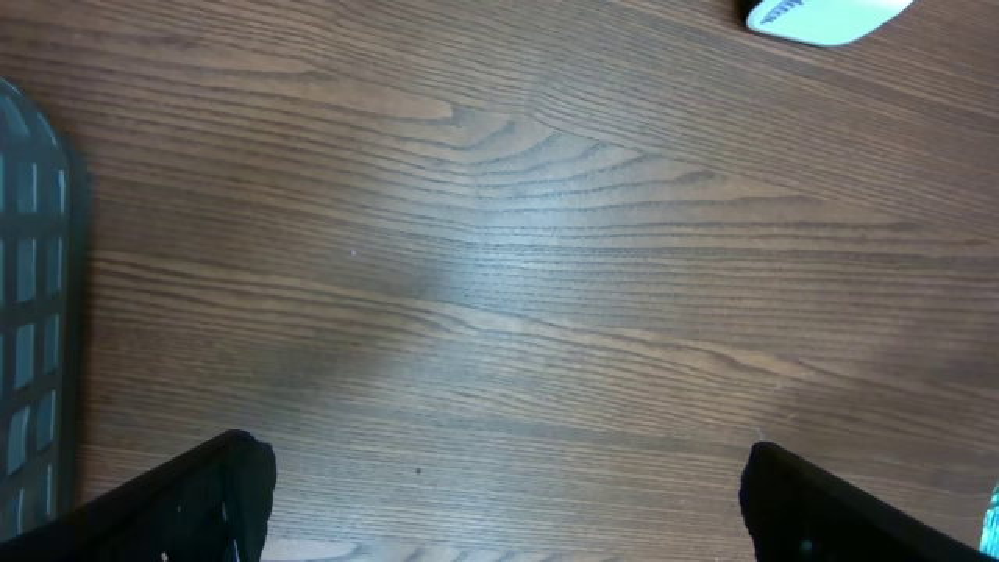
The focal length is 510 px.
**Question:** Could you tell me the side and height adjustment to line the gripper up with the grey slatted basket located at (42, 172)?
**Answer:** 20.2 centimeters to the left and 1.8 centimeters up

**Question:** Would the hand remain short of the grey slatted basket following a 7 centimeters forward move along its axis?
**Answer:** yes

